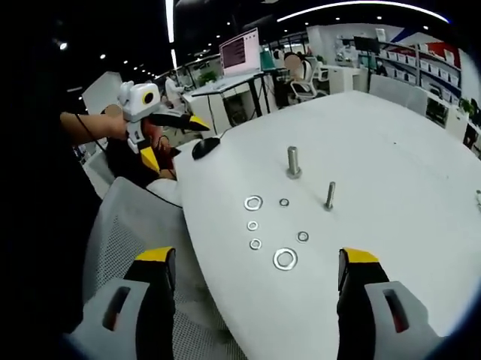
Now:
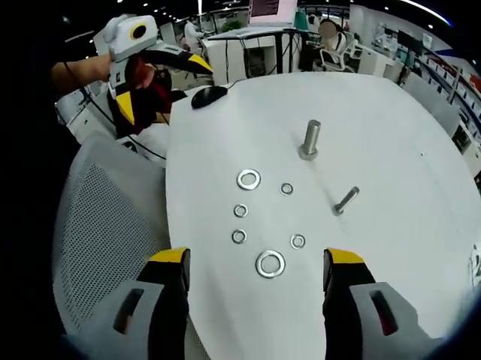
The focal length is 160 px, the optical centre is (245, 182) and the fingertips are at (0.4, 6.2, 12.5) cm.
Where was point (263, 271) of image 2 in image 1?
[280, 266]
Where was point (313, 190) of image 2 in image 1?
[304, 198]
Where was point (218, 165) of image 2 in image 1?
[226, 198]
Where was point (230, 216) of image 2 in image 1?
[244, 231]
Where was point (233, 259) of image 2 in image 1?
[254, 262]
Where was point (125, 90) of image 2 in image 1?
[146, 145]
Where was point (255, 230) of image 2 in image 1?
[267, 237]
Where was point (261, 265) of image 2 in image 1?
[278, 261]
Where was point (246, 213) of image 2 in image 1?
[257, 226]
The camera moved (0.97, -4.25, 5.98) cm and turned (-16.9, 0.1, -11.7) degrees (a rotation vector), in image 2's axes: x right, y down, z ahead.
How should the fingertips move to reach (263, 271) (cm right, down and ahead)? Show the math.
In image 1: (280, 266)
Lens distortion: large, but it has little effect on this depth
With the camera's turn undone = (280, 266) rotated by (16.9, -0.1, 11.7) degrees = (265, 217)
Disparity in y = 217 - 271 = -54 px
Pixels from centre = 217 - 182 = 35 px
Depth = (focal length * move down - pixels from centre * move ahead) / disparity = (160 * (-4.25) - 35 * 5.98) / (-54) = (-680 - 209.3) / (-54) = -889.3 / (-54) = 16.5 cm
Right of the camera ≈ 2.1 cm
Down from the camera ≈ 10.4 cm
Offset = (right, down, depth) - fingertips = (2.1, 10.4, 16.5) - (0.4, 6.2, 12.5) = (1.7, 4.2, 4.0) cm
Between the fingers? no
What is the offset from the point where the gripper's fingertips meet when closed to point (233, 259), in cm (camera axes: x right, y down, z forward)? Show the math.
In image 1: (254, 262)
Lens distortion: small
With the camera's turn undone = (254, 262) rotated by (16.9, -0.1, 11.7) degrees = (243, 210)
Disparity in y = 210 - 259 = -49 px
Pixels from centre = 210 - 182 = 28 px
Depth = (focal length * move down - pixels from centre * move ahead) / disparity = (160 * (-4.25) - 28 * 5.98) / (-49) = (-680 - 167.44) / (-49) = -847.44 / (-49) = 17.3 cm
Right of the camera ≈ -1.4 cm
Down from the camera ≈ 9.0 cm
Offset = (right, down, depth) - fingertips = (-1.4, 9.0, 17.3) - (0.4, 6.2, 12.5) = (-1.8, 2.8, 4.8) cm
Between the fingers? no
